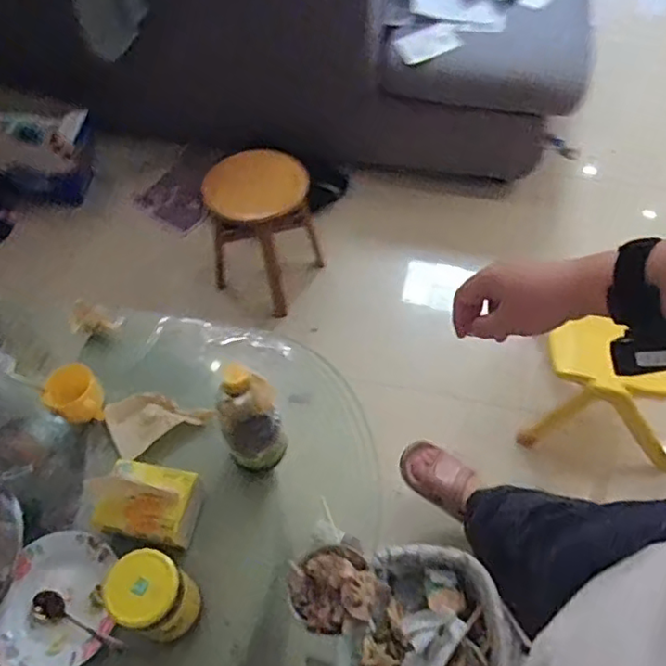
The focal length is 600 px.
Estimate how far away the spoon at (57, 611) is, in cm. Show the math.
Edge pixels: (35, 596), (122, 650)
True span across the line of sight ~ 13.2 cm
Span in the image = sqrt((122 - 35)**2 + (650 - 596)**2) = 102 px
Distance from the camera = focal length * true span / span in the image = 600 * 13.2 / 102 = 77.6 cm
